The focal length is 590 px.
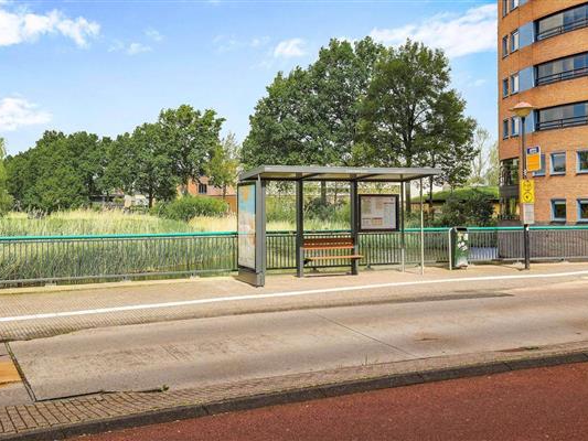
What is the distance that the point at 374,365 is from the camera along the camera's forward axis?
21.2 feet

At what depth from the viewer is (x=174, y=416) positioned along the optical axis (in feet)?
16.4

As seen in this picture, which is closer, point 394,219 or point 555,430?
point 555,430

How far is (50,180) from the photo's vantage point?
75.7 metres

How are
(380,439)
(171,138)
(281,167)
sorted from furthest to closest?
(171,138), (281,167), (380,439)

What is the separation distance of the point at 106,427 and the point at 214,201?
1594 inches

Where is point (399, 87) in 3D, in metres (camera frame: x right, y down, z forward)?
(6.89, -8.64, 38.04)

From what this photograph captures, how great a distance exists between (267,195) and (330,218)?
447 centimetres

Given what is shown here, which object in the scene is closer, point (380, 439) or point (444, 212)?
point (380, 439)

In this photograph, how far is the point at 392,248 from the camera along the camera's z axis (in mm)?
17070

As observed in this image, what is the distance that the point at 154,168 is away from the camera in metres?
57.9

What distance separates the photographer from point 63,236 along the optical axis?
512 inches

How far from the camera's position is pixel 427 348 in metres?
7.55

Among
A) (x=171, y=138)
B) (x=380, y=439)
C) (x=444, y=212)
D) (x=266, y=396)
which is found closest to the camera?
(x=380, y=439)

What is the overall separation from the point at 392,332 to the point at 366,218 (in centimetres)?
727

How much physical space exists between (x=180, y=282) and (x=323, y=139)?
132 ft

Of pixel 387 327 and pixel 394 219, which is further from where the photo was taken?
pixel 394 219

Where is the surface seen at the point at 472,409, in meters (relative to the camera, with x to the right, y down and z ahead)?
(1.60, 1.69, 5.23)

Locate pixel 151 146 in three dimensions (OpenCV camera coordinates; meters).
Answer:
(-14.87, -7.78, 61.20)

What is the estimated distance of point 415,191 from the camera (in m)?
66.8

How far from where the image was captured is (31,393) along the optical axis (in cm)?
578

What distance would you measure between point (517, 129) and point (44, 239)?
3029cm

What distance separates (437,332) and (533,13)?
30310 millimetres
